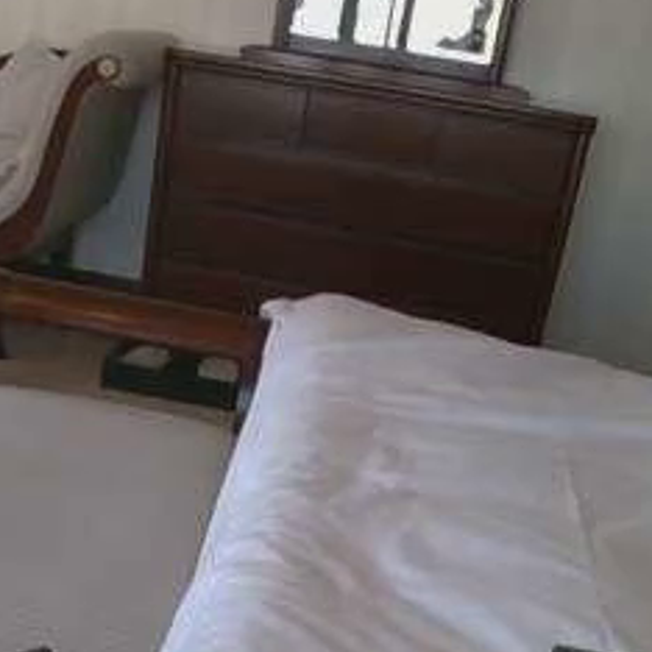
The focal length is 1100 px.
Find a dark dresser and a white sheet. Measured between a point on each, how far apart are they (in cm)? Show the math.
Dark dresser: pixel (410, 193), depth: about 300.8 cm
White sheet: pixel (447, 502), depth: about 104.9 cm
Gap across the image: about 74.5 cm
Depth gap = 300.8 - 104.9 = 195.9 cm
Straight-line distance = sqrt(gap across the image^2 + depth gap^2) = sqrt(74.5^2 + 195.9^2) = 209.6 cm
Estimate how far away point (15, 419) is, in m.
1.535
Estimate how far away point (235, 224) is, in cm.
309.9
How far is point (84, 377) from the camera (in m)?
3.030
